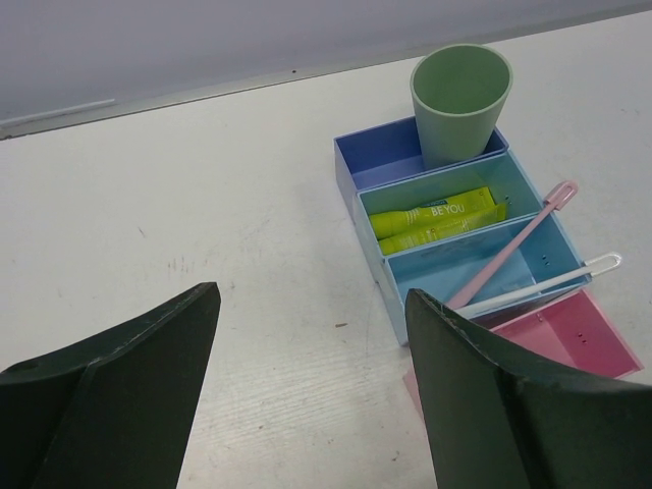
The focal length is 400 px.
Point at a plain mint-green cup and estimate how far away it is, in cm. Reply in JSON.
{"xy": [460, 84], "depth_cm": 39.6}
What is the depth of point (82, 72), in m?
0.54
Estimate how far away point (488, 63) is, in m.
0.36
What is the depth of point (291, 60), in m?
0.59
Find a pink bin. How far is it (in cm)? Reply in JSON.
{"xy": [568, 331], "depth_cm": 37.7}
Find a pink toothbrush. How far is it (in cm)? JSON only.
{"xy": [564, 191], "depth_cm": 36.1}
